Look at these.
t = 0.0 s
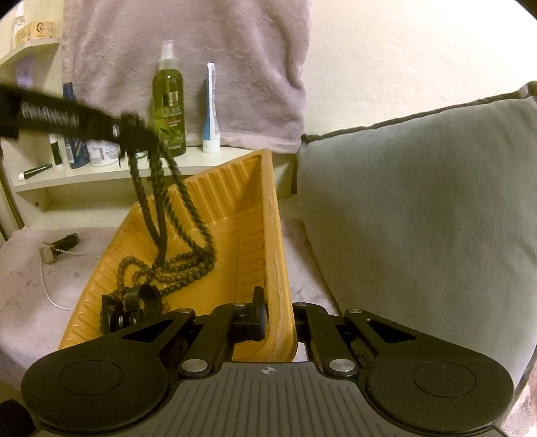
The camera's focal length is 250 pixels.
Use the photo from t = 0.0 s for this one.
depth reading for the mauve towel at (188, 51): 28 centimeters
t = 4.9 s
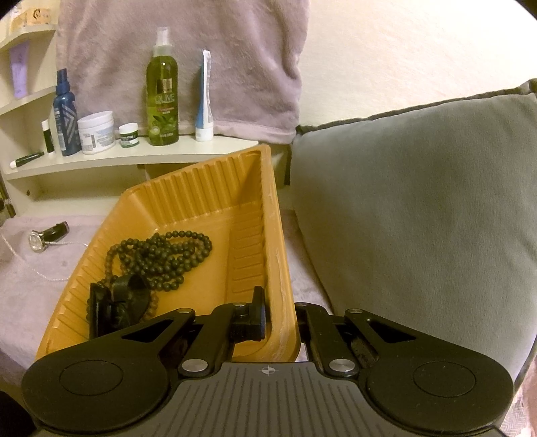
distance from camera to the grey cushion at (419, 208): 17 centimeters
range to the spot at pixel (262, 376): 5 centimeters
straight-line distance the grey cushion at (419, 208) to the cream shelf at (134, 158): 35 centimeters
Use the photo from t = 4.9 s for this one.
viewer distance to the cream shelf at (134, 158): 31 centimeters
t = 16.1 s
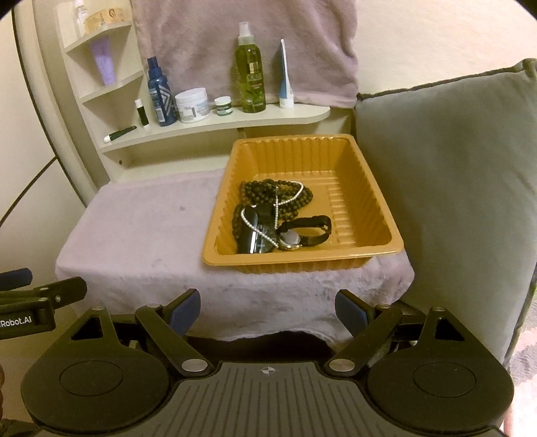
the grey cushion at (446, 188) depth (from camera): 25 centimeters
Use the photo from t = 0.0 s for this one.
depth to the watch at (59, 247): 29 centimeters
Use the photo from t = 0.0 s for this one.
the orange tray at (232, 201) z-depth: 32 centimeters
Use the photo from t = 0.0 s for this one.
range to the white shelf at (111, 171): 31 centimeters
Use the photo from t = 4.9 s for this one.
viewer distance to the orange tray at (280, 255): 13 centimeters
